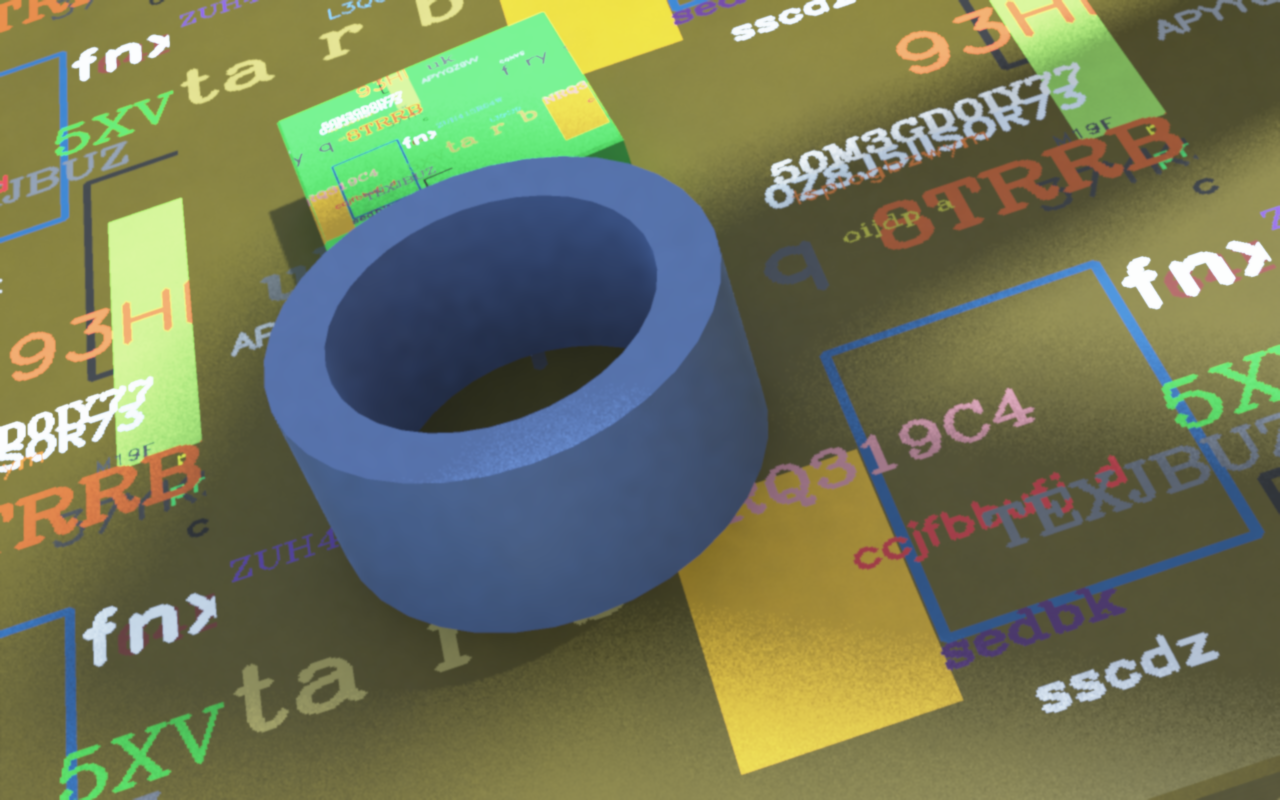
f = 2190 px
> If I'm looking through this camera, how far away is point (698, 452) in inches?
The estimated depth of point (698, 452) from the camera is 18.2 inches.
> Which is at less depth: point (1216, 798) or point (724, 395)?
Looking at point (1216, 798) and point (724, 395), the camera sits closer to point (1216, 798).
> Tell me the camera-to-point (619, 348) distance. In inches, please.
From where the picture was taken, point (619, 348) is about 20.9 inches away.
